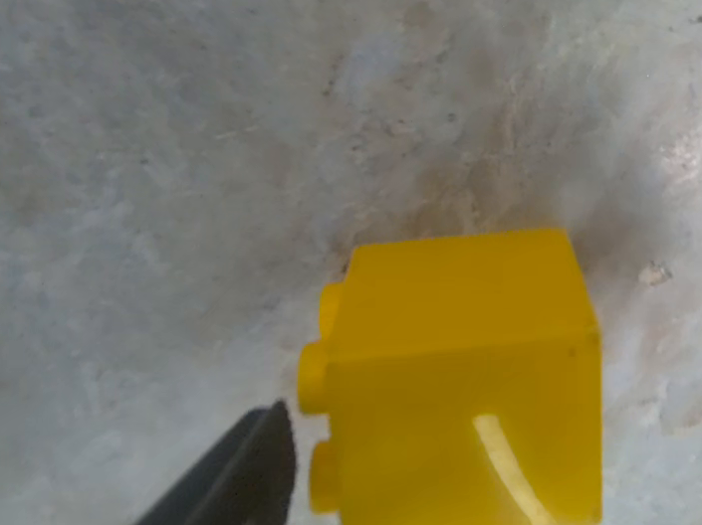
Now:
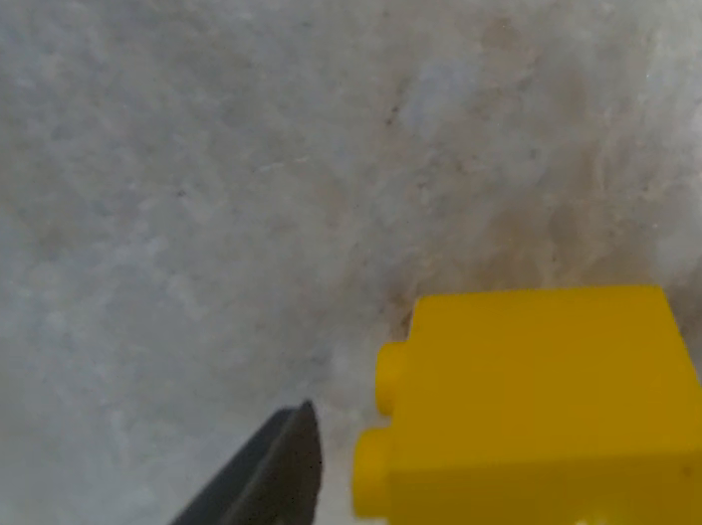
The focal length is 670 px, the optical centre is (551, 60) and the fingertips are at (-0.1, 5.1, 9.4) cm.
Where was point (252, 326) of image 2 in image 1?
[209, 278]
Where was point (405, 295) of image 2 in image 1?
[345, 245]
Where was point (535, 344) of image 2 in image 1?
[454, 273]
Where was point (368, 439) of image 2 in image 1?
[310, 350]
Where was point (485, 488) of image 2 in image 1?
[407, 378]
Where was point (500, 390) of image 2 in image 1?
[422, 306]
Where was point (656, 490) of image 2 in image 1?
[547, 371]
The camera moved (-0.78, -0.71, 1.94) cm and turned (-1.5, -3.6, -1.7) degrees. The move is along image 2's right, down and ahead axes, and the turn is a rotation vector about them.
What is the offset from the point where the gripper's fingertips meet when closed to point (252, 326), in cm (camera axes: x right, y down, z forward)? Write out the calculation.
Same point in image 1: (209, 278)
Lens distortion: small
With the camera's turn undone = (209, 278) rotated by (1.5, 3.6, 1.7) degrees = (257, 243)
Disparity in y = 243 - 326 = -83 px
Pixels from centre = 243 - 60 = 183 px
Depth = (focal length * move down - pixels from centre * move ahead) / disparity = (670 * (-0.71) - 183 * 1.94) / (-83) = (-475.7 - 355.02) / (-83) = -830.72 / (-83) = 10.0 cm
Right of the camera ≈ -4.5 cm
Down from the camera ≈ 3.7 cm
Offset = (right, down, depth) - fingertips = (-4.5, 3.7, 10.0) - (-0.1, 5.1, 9.4) = (-4.4, -1.4, 0.6) cm
If I closed now, would that point be between the fingertips? maybe
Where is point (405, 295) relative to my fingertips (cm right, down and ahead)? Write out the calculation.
Same point in image 1: (345, 245)
Lens distortion: small
With the camera's turn undone = (345, 245) rotated by (1.5, 3.6, 1.7) degrees = (386, 218)
Disparity in y = 218 - 295 = -77 px
Pixels from centre = 218 - 60 = 158 px
Depth = (focal length * move down - pixels from centre * move ahead) / disparity = (670 * (-0.71) - 158 * 1.94) / (-77) = (-475.7 - 306.52) / (-77) = -782.22 / (-77) = 10.2 cm
Right of the camera ≈ -2.2 cm
Down from the camera ≈ 3.3 cm
Offset = (right, down, depth) - fingertips = (-2.2, 3.3, 10.2) - (-0.1, 5.1, 9.4) = (-2.1, -1.8, 0.8) cm
If I closed now, would that point be between the fingertips? no
